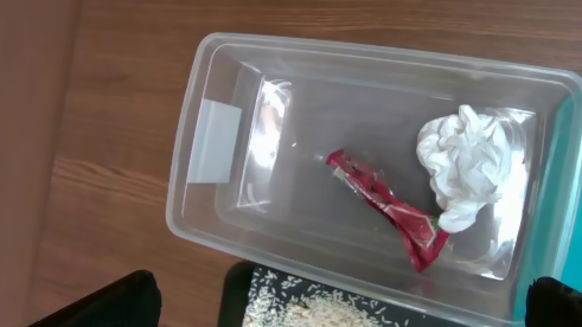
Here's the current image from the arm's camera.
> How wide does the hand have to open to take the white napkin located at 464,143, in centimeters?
6.8 centimeters.
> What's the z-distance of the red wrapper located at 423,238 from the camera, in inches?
14.0 inches.
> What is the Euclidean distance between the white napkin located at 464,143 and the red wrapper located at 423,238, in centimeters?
9.6 centimeters.
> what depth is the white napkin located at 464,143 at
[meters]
0.323 meters.
